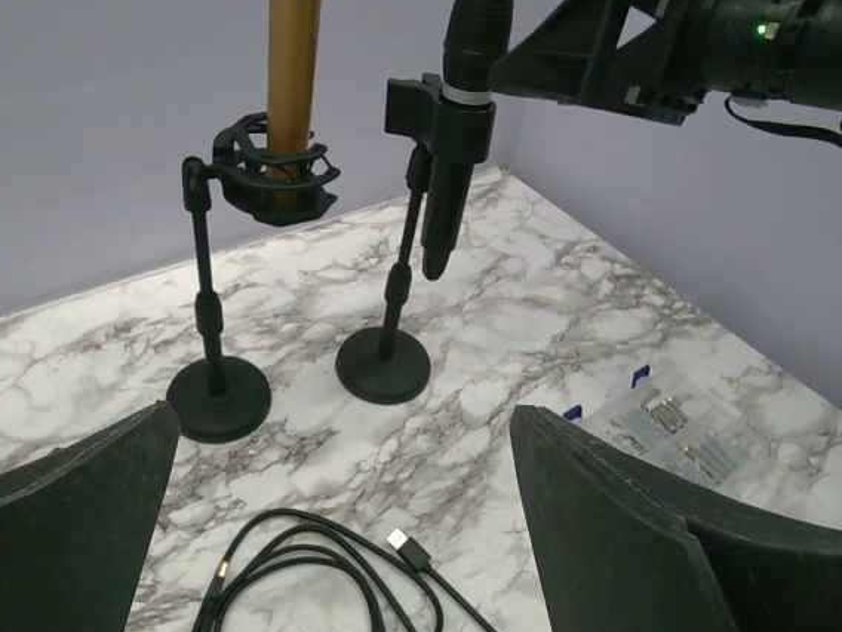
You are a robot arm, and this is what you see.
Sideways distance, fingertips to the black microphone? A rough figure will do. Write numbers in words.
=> right: eight centimetres
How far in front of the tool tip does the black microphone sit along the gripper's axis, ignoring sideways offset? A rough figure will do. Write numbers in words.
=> thirty-two centimetres
